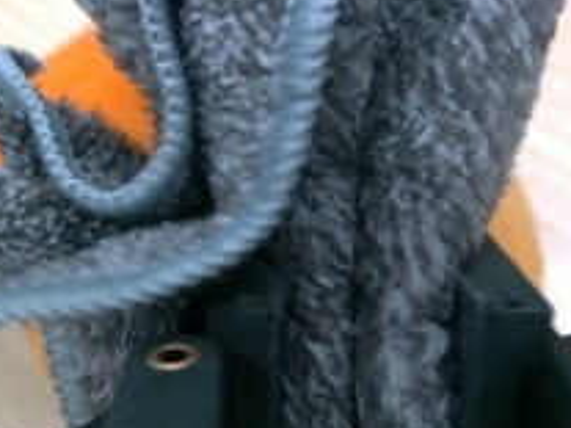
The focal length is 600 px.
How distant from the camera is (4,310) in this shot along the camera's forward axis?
0.073 m

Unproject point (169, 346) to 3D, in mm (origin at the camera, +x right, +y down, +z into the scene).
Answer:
(-14, 16, 74)

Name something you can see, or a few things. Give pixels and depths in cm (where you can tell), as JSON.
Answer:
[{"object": "grey cloth", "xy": [379, 139], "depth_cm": 8.1}, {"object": "toy", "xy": [89, 67]}]

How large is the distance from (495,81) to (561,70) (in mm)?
190

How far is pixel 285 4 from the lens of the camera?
0.073 m

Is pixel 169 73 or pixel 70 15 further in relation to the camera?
pixel 70 15

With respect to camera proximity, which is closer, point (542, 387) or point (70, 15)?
point (542, 387)

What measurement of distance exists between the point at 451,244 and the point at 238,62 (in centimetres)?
3.7

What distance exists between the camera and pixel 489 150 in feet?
0.259

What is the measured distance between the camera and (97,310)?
0.076 m

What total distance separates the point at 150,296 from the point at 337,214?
2.7 cm

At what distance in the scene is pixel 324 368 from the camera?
84mm

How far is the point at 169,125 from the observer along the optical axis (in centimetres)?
8.4

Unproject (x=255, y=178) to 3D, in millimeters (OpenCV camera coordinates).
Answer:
(-4, -5, 78)

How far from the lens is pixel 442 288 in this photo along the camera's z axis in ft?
0.268

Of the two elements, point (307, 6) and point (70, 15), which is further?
point (70, 15)

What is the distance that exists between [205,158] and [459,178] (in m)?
0.035

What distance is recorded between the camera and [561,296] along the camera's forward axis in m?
0.194
